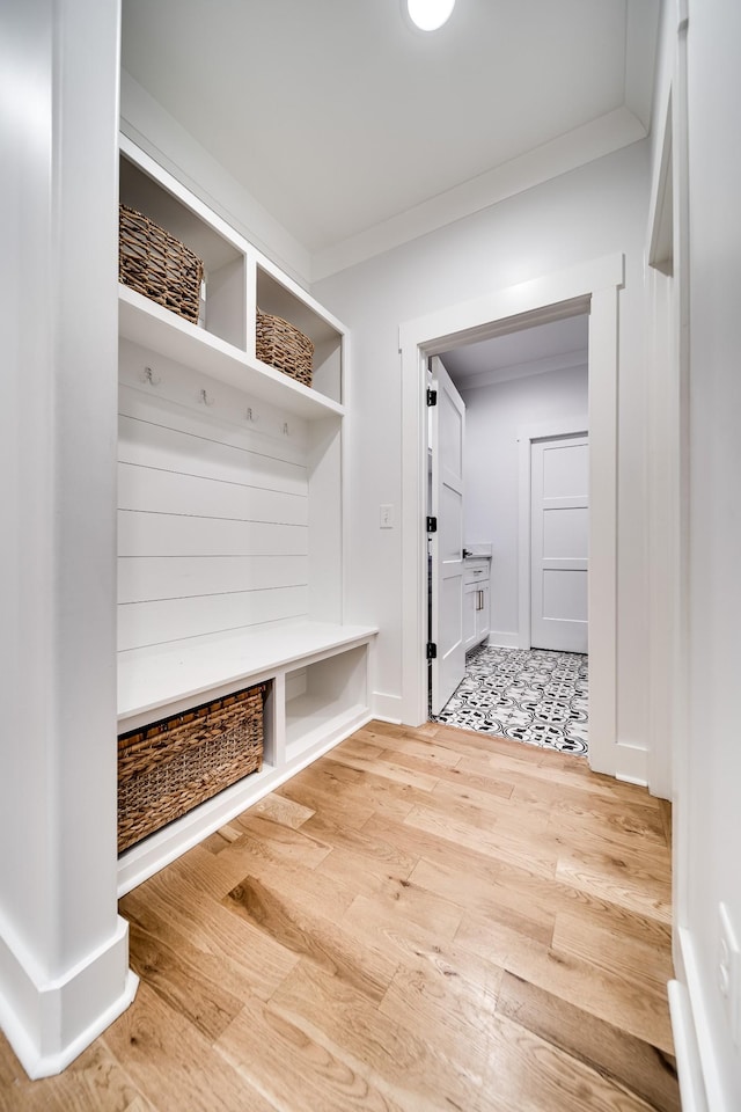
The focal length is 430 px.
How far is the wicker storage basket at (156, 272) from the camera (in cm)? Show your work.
Opposite edges: (120, 205), (196, 324)
Real size ~ 45.9 cm
Apparent size = sqrt((196 - 120)**2 + (324 - 205)**2) = 141 px
Distance = focal length * real size / apparent size = 430 * 45.9 / 141 = 140.0 cm
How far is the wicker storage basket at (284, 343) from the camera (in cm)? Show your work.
Opposite edges: (259, 309), (310, 386)
Real size ~ 41.7 cm
Apparent size = sqrt((310 - 259)**2 + (386 - 309)**2) = 92 px
Distance = focal length * real size / apparent size = 430 * 41.7 / 92 = 194.9 cm
